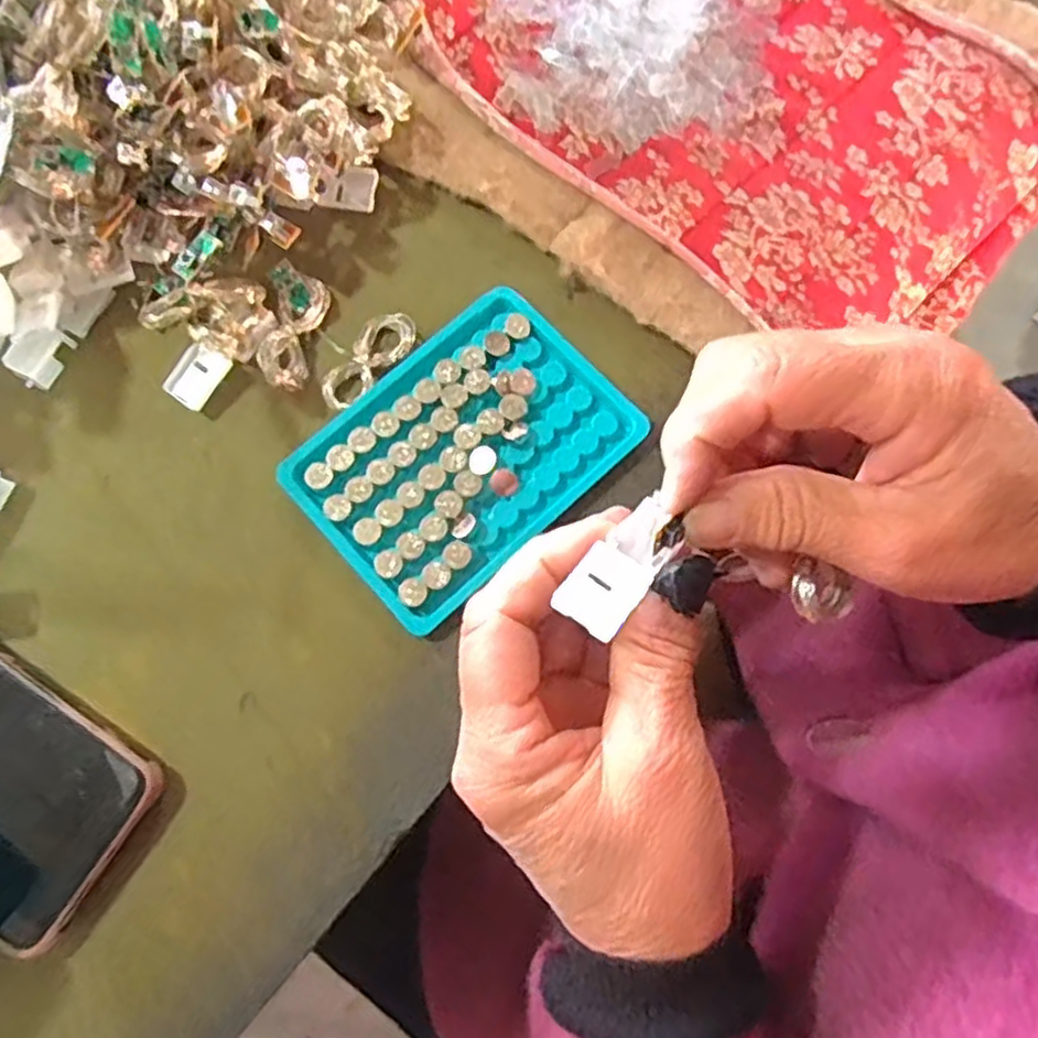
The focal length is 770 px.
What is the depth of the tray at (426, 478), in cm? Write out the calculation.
Edge pixels: (344, 560), (577, 349)
Real size ≈ 13.2 cm
Apparent size = sqrt((577 - 344)^2 + (560 - 349)^2) = 314 px
Depth = focal length * real size / apparent size = 770 * 13.2 / 314 = 32.4 cm
